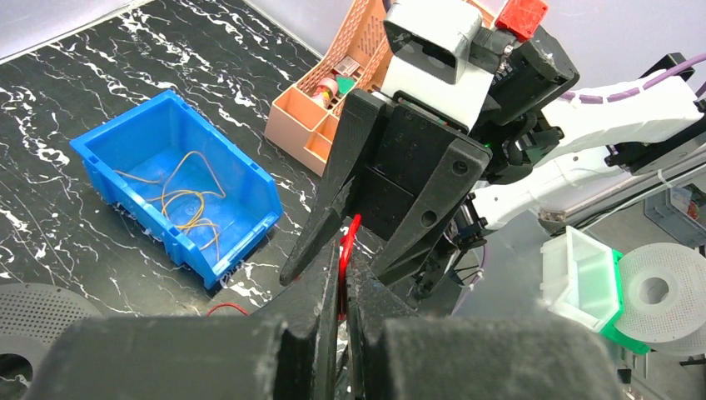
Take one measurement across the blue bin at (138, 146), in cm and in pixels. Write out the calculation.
Actual size: about 24.9 cm
Opposite edges: (111, 120), (253, 246)
Size in the image = sqrt((253 - 111)^2 + (246 - 120)^2) = 190 px
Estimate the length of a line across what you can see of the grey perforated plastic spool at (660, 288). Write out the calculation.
Actual size: about 19.2 cm
Opposite edges: (660, 243), (660, 342)
Size in the image = 342 - 243 = 99 px
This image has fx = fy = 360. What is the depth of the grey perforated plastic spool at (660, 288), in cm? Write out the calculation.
Distance = focal length * actual size / size in the image = 360 * 19.2 / 99 = 69.8 cm
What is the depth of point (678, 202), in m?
2.394
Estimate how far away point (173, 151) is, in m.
0.592
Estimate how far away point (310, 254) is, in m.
0.213
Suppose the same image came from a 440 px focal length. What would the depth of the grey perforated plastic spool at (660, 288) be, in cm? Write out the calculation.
Distance = focal length * actual size / size in the image = 440 * 19.2 / 99 = 85.3 cm
